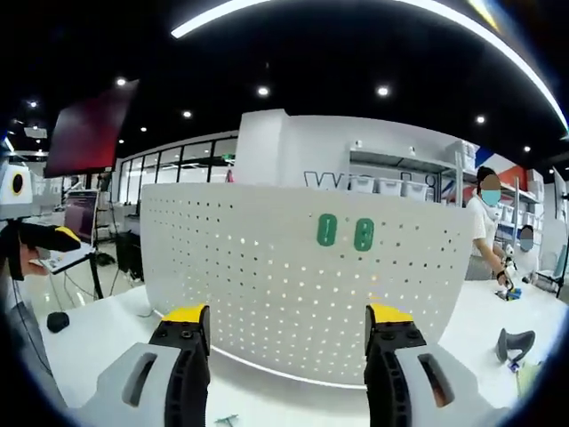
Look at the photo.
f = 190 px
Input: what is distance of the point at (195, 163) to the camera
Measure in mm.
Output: ~3863 millimetres
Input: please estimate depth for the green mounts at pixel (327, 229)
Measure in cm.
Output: ~25.2 centimetres
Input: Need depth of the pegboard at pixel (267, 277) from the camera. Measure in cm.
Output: ~28.4 centimetres
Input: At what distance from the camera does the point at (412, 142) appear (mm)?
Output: ~2213 millimetres
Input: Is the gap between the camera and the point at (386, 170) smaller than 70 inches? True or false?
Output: False
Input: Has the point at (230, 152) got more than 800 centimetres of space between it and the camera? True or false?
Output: False
